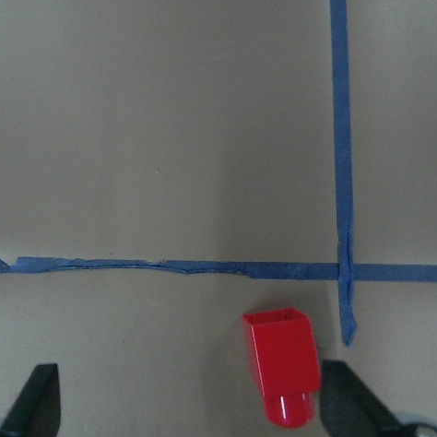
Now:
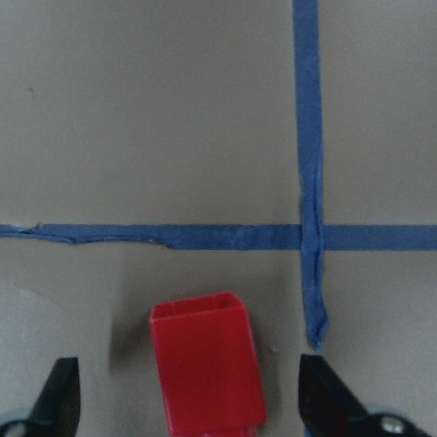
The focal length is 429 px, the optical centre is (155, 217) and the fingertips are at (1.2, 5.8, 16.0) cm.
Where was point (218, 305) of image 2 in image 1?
[286, 317]
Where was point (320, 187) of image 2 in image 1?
[351, 238]
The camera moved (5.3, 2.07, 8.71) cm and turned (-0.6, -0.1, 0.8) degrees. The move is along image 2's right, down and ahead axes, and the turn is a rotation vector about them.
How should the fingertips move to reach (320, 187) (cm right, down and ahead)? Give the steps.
Match in image 1: (351, 238)
Lens distortion: small
Without the rotation = (351, 238) rotated by (0.6, 0.1, -0.8) degrees = (352, 231)
Parallax in y = 231 − 187 = 44 px
Pixels from centre = 231 − 217 = 14 px
Depth = (focal length × move down − pixels from centre × move ahead) / parallax = (429 × 2.07 − 14 × 8.71) / 44 = (888.03 − 121.94) / 44 = 766.09 / 44 = 17.4 cm
Right of the camera = (x − centre x) × depth / focal length = (320 − 155) × 17.4 / 429 = 6.7 cm
Down from the camera = (y − centre y) × depth / focal length = (187 − 217) × 17.4 / 429 = -1.2 cm
From the fingertips = (right, down, depth) − fingertips = (6.7, -1.2, 17.4) − (1.2, 5.8, 16.0) = (5.5, -7.0, 1.4) cm
Between the fingers? no
